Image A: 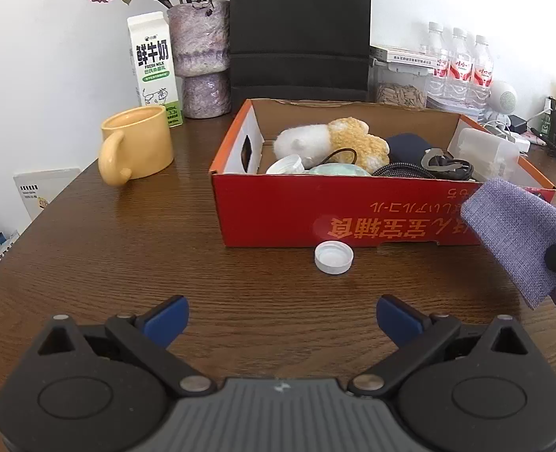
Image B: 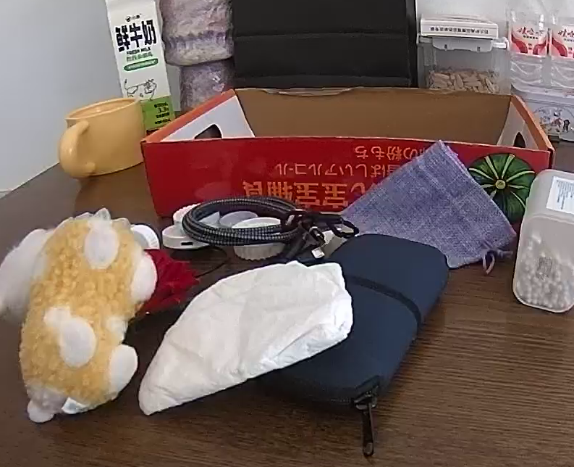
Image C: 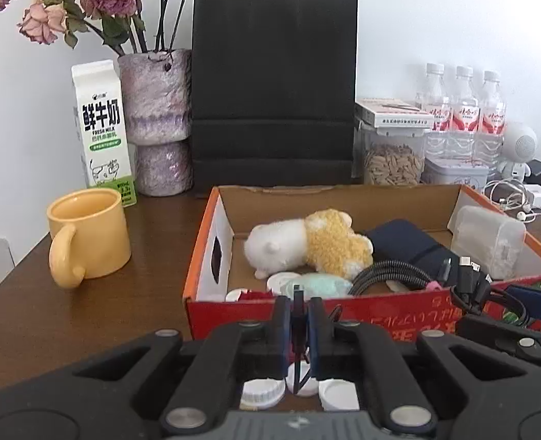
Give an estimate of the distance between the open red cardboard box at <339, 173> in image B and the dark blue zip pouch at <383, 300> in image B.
I get 16.1 cm.
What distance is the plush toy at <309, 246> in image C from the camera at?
Approximately 39.3 cm.
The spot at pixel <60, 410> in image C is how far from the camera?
5.6 cm.
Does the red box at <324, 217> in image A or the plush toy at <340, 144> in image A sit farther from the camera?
The plush toy is further.
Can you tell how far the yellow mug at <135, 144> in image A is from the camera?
Looks like 33.1 cm.
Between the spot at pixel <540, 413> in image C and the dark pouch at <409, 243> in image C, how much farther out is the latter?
Around 33.5 cm deeper.
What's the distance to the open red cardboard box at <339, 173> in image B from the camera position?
About 41.1 cm from the camera.
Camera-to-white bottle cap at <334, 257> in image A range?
Estimated at 22.5 cm.
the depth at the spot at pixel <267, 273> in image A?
Roughly 22.6 cm from the viewpoint.
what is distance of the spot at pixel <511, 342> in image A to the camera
Estimated at 6.6 cm.
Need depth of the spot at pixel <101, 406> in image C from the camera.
Looks like 6.0 cm.
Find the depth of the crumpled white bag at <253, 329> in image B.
About 24.6 cm.
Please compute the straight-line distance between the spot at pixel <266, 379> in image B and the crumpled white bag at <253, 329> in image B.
Estimated: 2.4 cm.
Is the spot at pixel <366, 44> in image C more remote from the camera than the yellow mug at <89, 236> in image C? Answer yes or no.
Yes.
